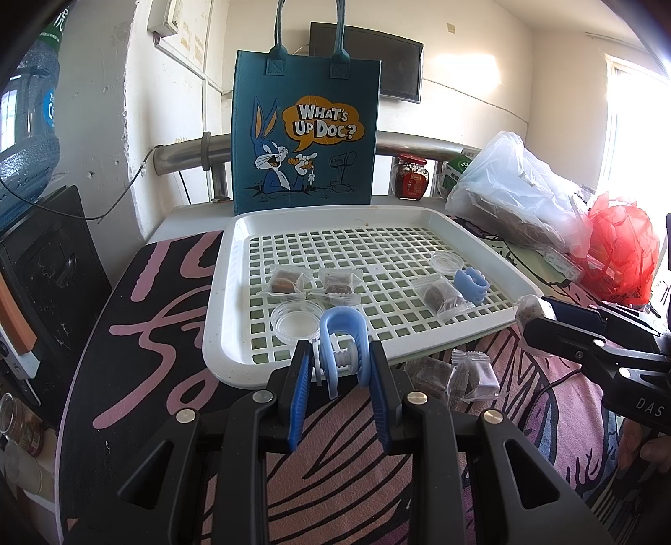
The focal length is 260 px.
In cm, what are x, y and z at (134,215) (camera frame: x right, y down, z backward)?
(-34.1, -11.1, -32.3)

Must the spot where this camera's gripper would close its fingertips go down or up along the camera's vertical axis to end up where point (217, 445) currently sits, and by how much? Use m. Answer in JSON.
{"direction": "down", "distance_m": 0.017}

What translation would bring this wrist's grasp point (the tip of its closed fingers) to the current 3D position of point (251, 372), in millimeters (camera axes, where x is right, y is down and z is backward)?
(-48, 16, -1)

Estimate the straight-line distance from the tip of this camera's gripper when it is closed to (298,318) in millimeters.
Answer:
76

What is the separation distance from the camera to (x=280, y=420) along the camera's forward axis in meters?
0.072

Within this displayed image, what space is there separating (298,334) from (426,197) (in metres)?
0.532

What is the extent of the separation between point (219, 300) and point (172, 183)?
49.2cm

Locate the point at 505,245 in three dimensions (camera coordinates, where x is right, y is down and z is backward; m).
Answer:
(0.290, -0.062, -0.374)

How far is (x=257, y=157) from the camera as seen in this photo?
1.258 feet

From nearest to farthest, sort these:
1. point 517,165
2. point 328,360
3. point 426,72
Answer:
point 328,360
point 517,165
point 426,72

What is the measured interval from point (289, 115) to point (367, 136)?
0.142m

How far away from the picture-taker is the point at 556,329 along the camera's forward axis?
0.102 m

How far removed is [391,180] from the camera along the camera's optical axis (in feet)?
1.850

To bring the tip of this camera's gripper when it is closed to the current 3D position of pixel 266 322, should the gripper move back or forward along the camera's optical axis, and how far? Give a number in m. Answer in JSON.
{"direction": "forward", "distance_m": 0.067}

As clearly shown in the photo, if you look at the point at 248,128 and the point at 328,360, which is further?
the point at 248,128

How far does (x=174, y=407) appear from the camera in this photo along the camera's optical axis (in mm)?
135

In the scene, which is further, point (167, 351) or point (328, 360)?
point (167, 351)

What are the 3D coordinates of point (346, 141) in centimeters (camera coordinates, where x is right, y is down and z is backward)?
(1.6, -24.8, -41.0)

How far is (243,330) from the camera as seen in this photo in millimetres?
188

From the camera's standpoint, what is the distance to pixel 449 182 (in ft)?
1.766

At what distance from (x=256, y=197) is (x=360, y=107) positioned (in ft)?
0.802

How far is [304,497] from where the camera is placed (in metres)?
0.103

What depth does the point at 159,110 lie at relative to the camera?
1.158 feet

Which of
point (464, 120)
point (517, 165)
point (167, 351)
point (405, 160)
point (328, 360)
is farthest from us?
point (464, 120)

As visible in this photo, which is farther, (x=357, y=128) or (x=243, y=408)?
(x=357, y=128)

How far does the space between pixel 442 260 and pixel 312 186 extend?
0.878ft

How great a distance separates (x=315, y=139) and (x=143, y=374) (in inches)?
16.58
